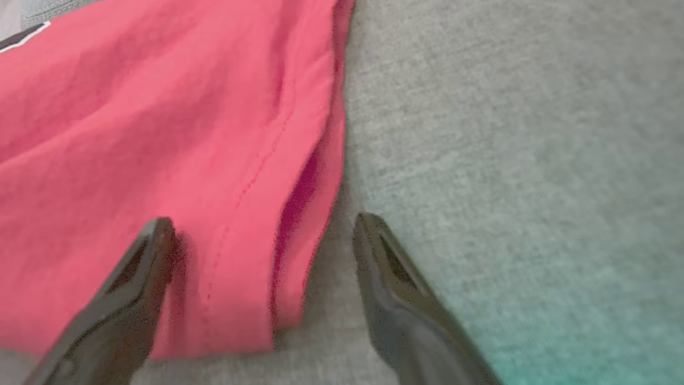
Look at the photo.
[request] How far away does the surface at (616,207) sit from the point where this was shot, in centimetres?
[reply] 9.3 centimetres.
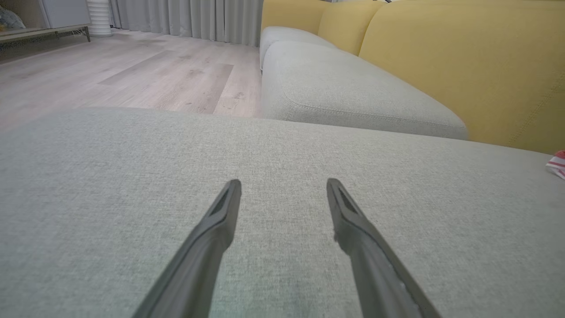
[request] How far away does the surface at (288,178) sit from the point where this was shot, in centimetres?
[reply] 19.3 centimetres.
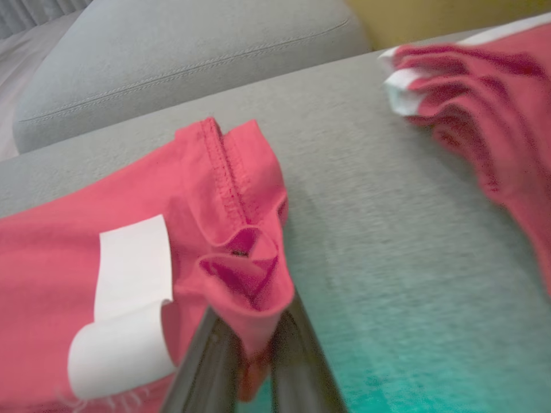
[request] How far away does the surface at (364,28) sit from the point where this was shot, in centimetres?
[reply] 42.6 centimetres.
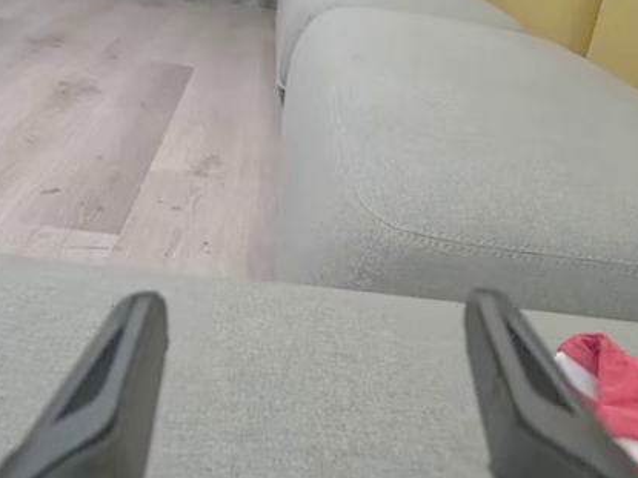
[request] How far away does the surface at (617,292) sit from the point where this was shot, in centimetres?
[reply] 59.4 centimetres.
